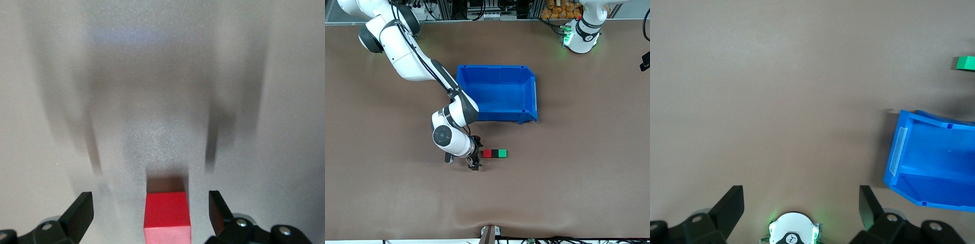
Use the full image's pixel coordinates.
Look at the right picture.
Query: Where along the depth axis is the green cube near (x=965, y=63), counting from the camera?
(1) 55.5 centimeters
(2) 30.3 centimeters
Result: (1)
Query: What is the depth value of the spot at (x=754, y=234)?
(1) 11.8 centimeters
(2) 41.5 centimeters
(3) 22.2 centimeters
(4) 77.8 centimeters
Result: (4)
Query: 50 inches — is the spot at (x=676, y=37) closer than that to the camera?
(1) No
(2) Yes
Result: (2)
